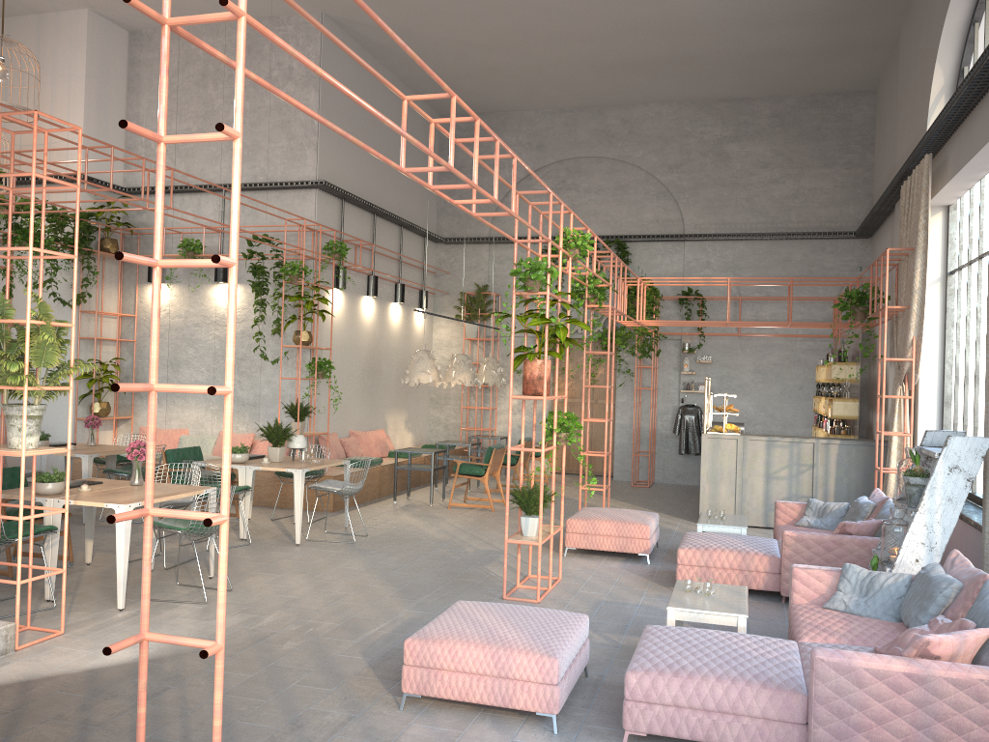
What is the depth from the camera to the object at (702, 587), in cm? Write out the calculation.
Opposite edges: (685, 586), (714, 590)
Real span across the view ≈ 21.0 cm
Span in the image = √((714 - 685)² + (590 - 586)²) = 29 px
Focal length ≈ 860 px
Depth = focal length · real span / span in the image = 860 · 21.0 / 29 = 622.8 cm
